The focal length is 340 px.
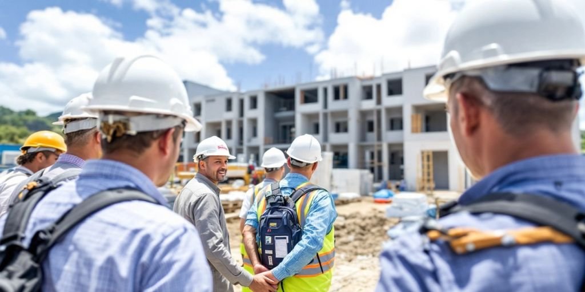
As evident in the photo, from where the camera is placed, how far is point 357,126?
29.4 metres

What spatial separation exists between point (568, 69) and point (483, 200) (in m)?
0.48

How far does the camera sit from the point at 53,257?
3.30ft

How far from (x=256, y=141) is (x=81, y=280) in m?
33.1

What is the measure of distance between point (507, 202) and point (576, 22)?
2.12 ft

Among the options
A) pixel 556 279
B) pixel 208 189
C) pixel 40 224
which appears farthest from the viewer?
pixel 208 189

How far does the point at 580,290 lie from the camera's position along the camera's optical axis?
74 cm

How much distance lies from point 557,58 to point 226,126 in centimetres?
3745

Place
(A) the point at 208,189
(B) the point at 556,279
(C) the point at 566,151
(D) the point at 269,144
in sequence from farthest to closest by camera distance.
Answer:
(D) the point at 269,144, (A) the point at 208,189, (C) the point at 566,151, (B) the point at 556,279

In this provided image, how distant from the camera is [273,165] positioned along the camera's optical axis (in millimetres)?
5090

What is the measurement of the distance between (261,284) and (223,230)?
2.05ft

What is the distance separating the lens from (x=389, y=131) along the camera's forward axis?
1105 inches

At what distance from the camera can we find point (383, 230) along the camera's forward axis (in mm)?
10930

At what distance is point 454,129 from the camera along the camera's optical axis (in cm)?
110

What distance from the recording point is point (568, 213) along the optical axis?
773 mm

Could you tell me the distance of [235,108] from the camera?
3566 cm

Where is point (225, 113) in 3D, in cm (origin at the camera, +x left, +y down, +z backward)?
(709, -344, -3628)

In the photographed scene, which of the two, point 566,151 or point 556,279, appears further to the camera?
point 566,151

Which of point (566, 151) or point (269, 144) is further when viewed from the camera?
point (269, 144)

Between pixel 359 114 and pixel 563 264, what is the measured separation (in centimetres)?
2966

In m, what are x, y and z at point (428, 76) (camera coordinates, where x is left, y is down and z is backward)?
(-10.19, -5.23, -25.47)

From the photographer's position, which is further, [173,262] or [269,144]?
[269,144]

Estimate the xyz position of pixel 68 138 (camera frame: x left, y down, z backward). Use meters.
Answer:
(1.69, -0.06, -2.56)
